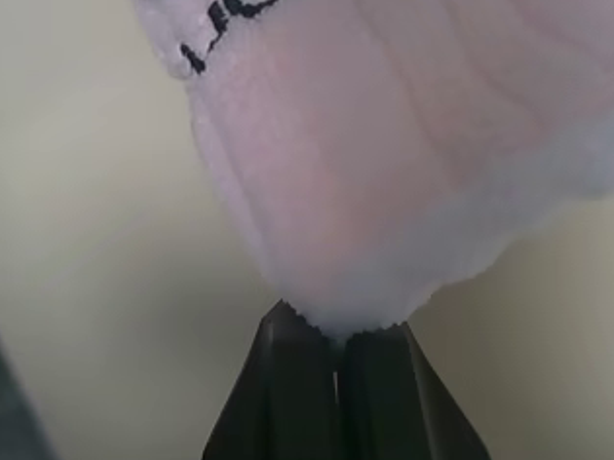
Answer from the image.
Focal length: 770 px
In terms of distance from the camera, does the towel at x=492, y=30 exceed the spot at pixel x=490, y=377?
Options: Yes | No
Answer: No
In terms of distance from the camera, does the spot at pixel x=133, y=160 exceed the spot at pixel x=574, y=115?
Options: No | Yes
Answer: Yes
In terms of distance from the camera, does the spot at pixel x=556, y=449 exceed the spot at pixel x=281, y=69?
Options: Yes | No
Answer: Yes
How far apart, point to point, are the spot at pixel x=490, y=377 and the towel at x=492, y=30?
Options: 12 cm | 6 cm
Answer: 6 cm
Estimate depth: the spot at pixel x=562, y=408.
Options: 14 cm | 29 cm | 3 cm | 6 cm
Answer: 14 cm
